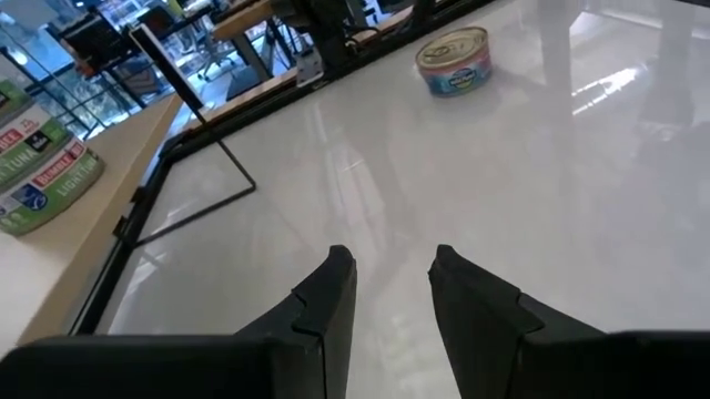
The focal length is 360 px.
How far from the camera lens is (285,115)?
602mm

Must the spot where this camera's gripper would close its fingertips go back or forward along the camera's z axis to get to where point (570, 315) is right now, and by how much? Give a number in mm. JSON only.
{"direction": "forward", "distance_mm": 100}

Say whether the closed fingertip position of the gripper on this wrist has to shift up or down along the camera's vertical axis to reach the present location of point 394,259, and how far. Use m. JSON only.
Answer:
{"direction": "down", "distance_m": 0.027}

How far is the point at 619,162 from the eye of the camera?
26.8 centimetres

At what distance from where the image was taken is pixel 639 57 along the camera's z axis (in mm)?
338

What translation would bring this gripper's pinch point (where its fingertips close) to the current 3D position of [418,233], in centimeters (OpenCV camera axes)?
(4.1, 0.6, 19.3)

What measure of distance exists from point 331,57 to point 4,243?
19.36 inches

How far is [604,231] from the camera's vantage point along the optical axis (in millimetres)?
236

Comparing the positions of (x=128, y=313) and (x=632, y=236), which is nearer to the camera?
(x=632, y=236)

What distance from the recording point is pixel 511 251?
0.255m

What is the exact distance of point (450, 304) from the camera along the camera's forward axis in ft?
0.286

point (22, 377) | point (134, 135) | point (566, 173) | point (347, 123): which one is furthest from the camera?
point (347, 123)

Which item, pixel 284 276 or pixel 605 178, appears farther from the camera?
pixel 284 276

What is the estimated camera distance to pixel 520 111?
14.02 inches

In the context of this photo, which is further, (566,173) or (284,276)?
(284,276)

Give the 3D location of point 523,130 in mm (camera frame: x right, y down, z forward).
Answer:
(154, -68, 335)

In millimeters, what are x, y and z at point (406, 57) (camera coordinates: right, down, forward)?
(75, -229, 562)

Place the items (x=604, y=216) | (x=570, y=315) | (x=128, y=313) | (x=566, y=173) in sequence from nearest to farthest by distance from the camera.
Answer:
(x=570, y=315) < (x=604, y=216) < (x=566, y=173) < (x=128, y=313)

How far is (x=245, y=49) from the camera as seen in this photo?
181.6 cm

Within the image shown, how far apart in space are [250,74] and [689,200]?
2360 millimetres

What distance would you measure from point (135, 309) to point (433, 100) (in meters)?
0.422

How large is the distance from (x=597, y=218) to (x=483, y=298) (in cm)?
22.2

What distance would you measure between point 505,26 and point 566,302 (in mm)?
424

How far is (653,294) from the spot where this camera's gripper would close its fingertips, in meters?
0.182

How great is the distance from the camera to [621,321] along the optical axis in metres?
0.196

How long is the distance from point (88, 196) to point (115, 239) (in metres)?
0.280

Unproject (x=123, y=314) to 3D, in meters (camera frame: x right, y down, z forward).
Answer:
(-0.264, 0.125, 0.400)
